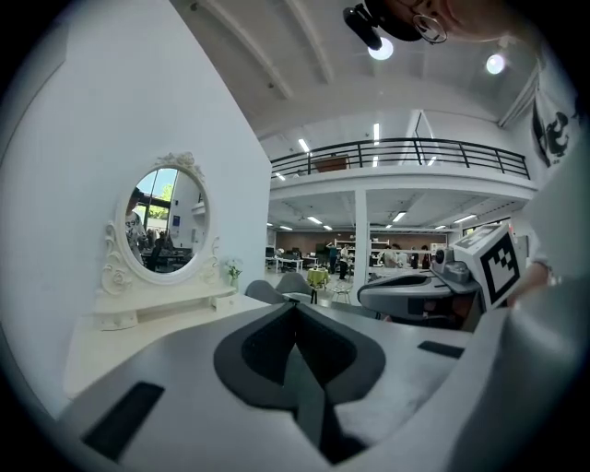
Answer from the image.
(1) Estimate the camera's range to point column 364, row 174. No need to be exact. Use a full sentence.
Solution: Point column 364, row 174 has a depth from the camera of 272 centimeters.
(2) I'd like to know the distance between point column 181, row 212 and point column 267, row 144. No need to be exact. Use a full sentence.
Solution: Going straight from point column 181, row 212 to point column 267, row 144 covers 507 centimeters.
(3) Compute the depth of point column 181, row 212 in camera coordinates. No need to be exact. Use a full sentence.
Solution: Measured from the camera, point column 181, row 212 is 63 centimeters away.
(4) Is point column 300, row 147 further back in the scene than point column 234, row 252?
Solution: Yes.
(5) How far is point column 300, row 147 from point column 381, row 131? No need to be exact. Use a full sentence.
Solution: The straight-line distance between point column 300, row 147 and point column 381, row 131 is 278 centimeters.
